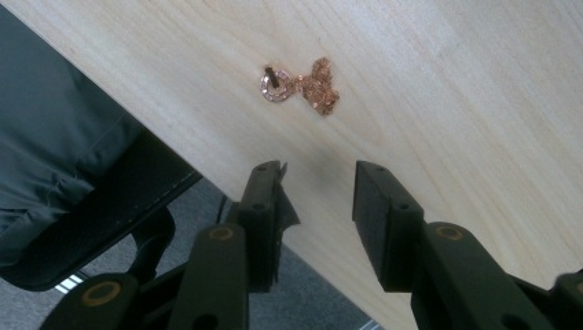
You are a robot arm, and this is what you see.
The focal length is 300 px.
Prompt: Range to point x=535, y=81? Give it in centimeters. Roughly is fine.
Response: Maybe 11 centimeters.

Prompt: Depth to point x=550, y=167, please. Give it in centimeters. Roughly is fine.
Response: It's roughly 13 centimeters from the lens.

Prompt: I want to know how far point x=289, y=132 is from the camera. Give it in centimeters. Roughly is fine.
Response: Point x=289, y=132 sits about 13 centimeters away.

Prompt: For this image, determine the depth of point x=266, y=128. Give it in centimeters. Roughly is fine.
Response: About 13 centimeters.

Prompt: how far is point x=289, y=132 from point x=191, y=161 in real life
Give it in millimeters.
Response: I get 45 millimeters.

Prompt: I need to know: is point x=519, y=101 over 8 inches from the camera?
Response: nope

